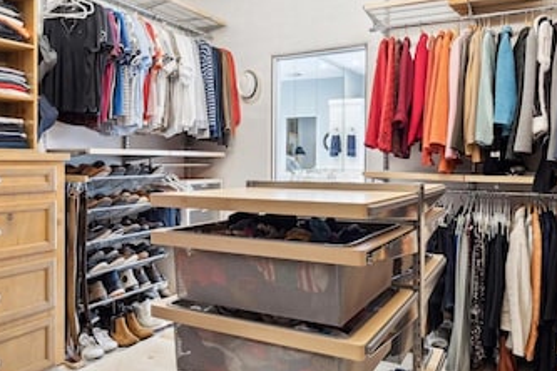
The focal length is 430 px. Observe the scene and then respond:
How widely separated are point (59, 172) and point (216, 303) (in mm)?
1799

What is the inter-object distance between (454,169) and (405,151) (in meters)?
0.33

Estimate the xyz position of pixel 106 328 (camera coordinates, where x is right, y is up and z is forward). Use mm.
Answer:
(-1068, -910, 3009)

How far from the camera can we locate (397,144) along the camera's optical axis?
2587mm

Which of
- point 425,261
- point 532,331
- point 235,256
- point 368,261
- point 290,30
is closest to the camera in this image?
point 368,261

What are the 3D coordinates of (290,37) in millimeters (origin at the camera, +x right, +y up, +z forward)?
(128, 1244, 3573)

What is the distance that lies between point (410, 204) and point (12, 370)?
2192 millimetres

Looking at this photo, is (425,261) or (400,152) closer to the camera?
(425,261)

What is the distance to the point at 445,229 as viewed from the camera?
2.33 meters

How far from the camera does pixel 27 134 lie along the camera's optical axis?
8.44 ft

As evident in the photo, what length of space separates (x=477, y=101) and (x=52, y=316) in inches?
99.7

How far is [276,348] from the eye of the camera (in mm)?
959

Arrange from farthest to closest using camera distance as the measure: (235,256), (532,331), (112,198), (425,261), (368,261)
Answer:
1. (112,198)
2. (532,331)
3. (425,261)
4. (235,256)
5. (368,261)

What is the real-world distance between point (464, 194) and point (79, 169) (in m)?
2.45

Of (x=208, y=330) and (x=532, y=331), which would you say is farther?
(x=532, y=331)

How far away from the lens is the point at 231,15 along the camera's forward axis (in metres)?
3.91

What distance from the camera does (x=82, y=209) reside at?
272cm

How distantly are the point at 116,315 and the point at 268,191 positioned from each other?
7.52 ft

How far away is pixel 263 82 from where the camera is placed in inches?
148

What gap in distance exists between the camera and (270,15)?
369cm

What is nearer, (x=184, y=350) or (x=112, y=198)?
(x=184, y=350)

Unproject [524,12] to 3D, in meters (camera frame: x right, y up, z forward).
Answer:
(1.55, 1.09, 2.46)

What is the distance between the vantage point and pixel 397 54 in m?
2.56
